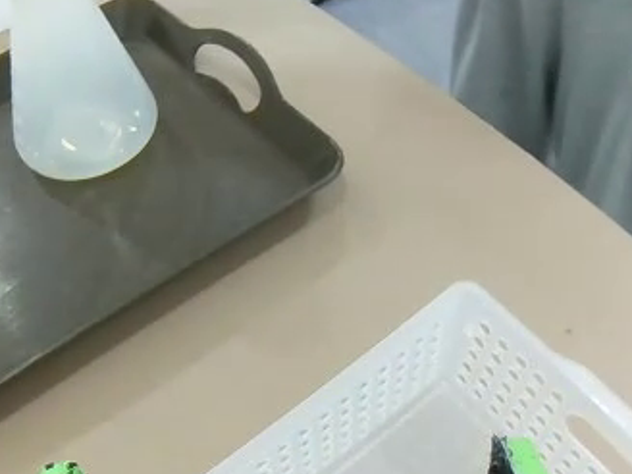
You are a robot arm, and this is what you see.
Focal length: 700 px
How far is point <320, 447> away from the flask at pixel <70, 56>? Report lengths in cm. Number only.
27.3
distance from camera to point <590, 99>? Report lengths in cm. Number only.
76.8
Can you tell if the flask at pixel <70, 56> is more than 16 cm away from the camera?
Yes
Range to point <139, 436>? Report lengths in cm. Number only.
35.6
Find the depth of point <546, 293>. Report lengths in cm. Number only.
41.3
Between point <386, 357> and point <584, 263>, how much farther out is the latter? Report lengths in cm. Number only.
11.1
Give me the range from the camera to point <320, 447>. Report lengths in cm. Number only.
32.5
